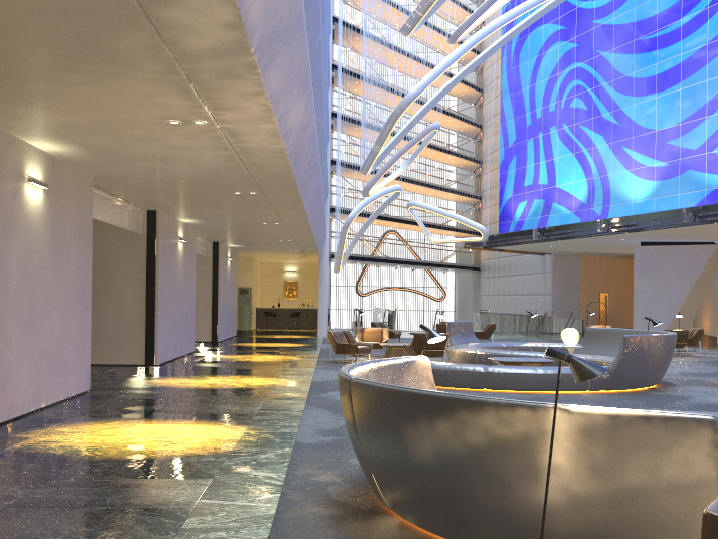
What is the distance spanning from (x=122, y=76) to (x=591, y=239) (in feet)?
108

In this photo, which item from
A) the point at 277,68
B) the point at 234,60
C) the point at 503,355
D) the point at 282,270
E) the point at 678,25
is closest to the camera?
the point at 234,60

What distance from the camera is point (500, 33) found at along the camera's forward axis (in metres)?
61.2

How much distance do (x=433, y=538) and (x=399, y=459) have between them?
23.5 inches

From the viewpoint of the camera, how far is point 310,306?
155 ft

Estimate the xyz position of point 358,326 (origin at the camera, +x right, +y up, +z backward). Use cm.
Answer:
(-3, -279, -4360)

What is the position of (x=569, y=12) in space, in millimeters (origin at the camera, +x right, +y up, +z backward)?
(9359, 11406, -40123)

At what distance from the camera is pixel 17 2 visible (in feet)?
19.4

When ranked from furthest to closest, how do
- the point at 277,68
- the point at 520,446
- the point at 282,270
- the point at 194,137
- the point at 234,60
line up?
the point at 282,270
the point at 194,137
the point at 277,68
the point at 234,60
the point at 520,446

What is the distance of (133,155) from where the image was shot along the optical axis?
40.0 ft

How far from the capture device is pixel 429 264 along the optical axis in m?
58.3

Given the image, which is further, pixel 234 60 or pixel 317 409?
pixel 317 409

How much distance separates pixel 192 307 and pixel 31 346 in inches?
514

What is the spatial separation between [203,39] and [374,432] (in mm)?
3209

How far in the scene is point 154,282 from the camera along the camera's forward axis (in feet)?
64.2

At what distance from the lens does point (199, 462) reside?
819 cm

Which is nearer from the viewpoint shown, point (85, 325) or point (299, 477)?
point (299, 477)

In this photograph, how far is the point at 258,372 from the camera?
18.3 meters

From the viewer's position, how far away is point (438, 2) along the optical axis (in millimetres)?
24380

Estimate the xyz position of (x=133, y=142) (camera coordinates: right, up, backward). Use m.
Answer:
(-2.83, 1.59, -11.17)

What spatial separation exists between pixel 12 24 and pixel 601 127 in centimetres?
3381

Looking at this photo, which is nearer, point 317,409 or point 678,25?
point 317,409

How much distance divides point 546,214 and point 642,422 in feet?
125
